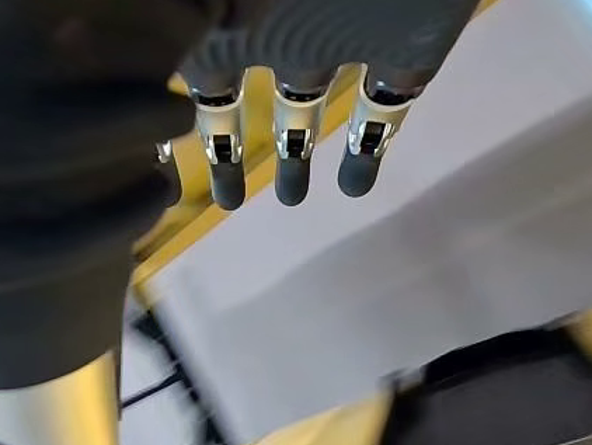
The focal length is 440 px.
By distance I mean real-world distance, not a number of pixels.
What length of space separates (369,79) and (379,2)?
2.05 inches

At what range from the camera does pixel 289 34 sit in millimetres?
84

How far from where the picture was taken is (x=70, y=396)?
64 mm

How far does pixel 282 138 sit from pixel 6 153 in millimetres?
144

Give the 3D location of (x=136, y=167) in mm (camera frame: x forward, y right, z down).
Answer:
(61, -22, -8)

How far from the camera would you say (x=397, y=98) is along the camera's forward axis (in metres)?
0.146

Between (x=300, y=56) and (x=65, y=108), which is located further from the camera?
(x=300, y=56)

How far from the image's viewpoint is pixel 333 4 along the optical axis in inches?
3.08

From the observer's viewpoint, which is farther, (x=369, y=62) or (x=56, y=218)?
(x=369, y=62)

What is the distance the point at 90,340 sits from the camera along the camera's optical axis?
6.3cm

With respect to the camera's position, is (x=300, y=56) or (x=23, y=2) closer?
(x=23, y=2)

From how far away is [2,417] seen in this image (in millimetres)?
60

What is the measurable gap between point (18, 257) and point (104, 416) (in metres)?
0.037

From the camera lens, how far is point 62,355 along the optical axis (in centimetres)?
6.0

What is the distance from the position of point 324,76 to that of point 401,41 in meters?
0.050

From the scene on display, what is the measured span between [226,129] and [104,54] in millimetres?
121

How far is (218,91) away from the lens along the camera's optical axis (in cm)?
12.7

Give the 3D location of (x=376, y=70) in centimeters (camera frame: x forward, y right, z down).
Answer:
(10.9, 1.9, -3.5)

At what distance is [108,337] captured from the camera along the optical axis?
0.218 ft

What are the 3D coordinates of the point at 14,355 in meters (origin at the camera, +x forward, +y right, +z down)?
(0.057, -0.038, 0.018)

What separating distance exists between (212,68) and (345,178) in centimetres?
11.1
